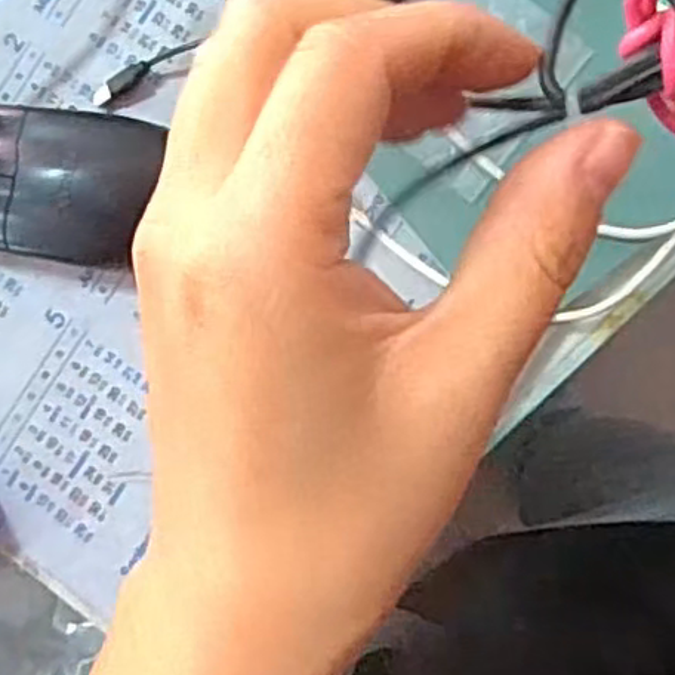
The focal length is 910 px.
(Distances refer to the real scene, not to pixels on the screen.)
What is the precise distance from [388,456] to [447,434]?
0.033 ft

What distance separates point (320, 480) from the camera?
0.146 metres

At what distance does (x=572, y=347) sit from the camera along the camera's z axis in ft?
1.148

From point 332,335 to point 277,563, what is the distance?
4.1cm

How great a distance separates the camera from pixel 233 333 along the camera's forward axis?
135 millimetres

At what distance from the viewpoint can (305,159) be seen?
0.134 m

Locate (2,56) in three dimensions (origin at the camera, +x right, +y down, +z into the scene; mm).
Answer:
(-135, -112, 344)

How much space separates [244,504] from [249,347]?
0.099 feet

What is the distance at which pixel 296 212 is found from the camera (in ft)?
0.438

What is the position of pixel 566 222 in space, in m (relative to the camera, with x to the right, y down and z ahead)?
(0.036, -0.019, 0.148)

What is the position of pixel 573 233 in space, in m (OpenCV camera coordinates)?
(0.037, -0.017, 0.149)

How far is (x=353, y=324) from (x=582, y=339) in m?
0.226

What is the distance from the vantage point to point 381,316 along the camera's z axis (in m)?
0.149

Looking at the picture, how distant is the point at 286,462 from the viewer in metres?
0.145

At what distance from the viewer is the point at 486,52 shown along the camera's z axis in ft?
0.498

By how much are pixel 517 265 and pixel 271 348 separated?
4.2 centimetres

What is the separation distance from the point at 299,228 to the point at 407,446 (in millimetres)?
39

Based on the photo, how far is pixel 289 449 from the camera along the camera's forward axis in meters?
0.143
